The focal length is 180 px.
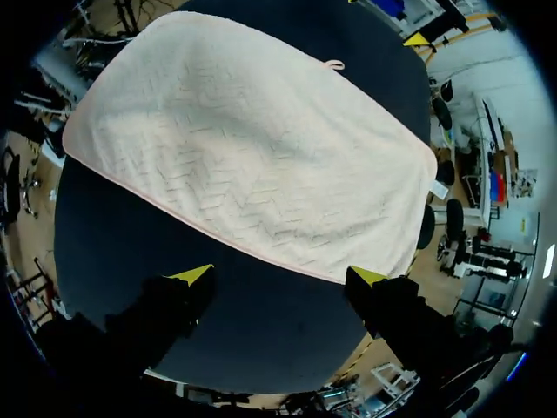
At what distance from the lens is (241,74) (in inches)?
8.17

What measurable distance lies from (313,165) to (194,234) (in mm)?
179

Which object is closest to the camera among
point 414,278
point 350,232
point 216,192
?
point 216,192

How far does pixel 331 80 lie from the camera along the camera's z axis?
250 millimetres

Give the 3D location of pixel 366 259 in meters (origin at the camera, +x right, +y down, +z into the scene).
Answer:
(0.141, 0.087, 0.277)

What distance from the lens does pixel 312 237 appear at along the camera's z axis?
0.805ft

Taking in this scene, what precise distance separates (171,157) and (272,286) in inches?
8.65

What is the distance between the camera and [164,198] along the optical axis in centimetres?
19.2

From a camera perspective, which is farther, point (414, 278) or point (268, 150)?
point (414, 278)

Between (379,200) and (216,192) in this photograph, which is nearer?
(216,192)

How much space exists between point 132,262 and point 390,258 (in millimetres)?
428

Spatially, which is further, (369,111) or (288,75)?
(369,111)

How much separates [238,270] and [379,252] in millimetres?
237

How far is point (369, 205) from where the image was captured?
271 millimetres

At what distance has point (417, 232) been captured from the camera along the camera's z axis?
12.57 inches

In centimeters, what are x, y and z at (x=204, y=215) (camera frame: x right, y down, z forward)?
(-9.4, 1.0, 20.8)

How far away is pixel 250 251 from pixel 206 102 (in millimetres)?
204

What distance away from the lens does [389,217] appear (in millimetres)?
288

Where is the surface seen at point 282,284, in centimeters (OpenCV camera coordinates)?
(-0.1, 10.9, 24.5)

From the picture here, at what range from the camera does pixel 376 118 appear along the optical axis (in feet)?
0.905

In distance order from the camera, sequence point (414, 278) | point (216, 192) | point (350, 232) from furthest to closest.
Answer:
1. point (414, 278)
2. point (350, 232)
3. point (216, 192)

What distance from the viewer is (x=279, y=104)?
22.6 centimetres

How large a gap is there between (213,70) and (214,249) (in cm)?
25.2
